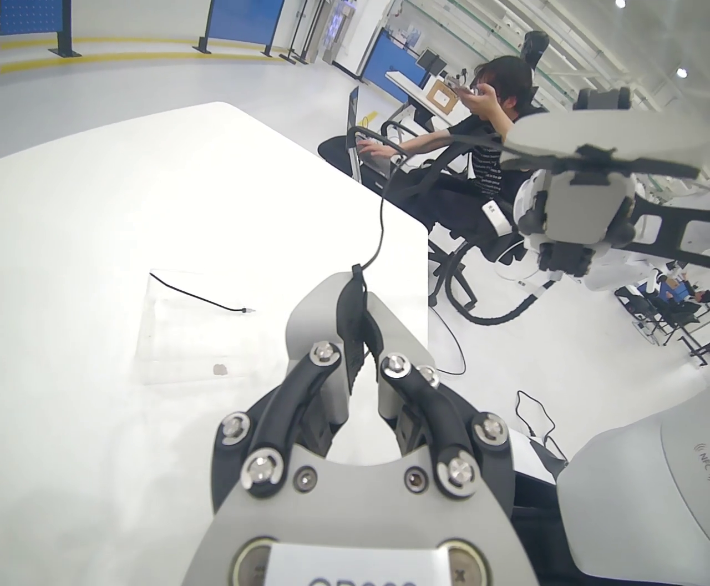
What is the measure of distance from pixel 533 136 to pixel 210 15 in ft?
11.857

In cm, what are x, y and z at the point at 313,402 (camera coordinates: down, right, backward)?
(3.5, -1.5, -8.3)

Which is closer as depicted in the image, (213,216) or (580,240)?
(580,240)

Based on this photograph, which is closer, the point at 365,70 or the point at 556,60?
the point at 556,60

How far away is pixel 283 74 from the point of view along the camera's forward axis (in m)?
3.205

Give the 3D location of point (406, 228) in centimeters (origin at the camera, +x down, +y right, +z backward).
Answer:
(-15.7, 11.1, -64.8)

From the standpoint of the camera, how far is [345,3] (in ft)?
13.478

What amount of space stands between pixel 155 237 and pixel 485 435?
1.228 ft

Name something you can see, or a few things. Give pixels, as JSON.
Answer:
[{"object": "zip tie", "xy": [359, 271]}]

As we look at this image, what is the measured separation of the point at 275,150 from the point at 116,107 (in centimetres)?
161.3

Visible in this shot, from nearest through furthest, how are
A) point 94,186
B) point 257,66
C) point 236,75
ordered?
1. point 94,186
2. point 236,75
3. point 257,66

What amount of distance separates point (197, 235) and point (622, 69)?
6.084 meters

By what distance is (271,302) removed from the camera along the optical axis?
326 millimetres

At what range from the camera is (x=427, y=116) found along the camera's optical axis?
2035mm

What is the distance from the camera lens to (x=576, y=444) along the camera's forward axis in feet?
4.798

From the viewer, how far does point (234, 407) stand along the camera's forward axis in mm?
235

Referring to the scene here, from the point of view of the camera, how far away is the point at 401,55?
4.819m

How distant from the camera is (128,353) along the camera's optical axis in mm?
219
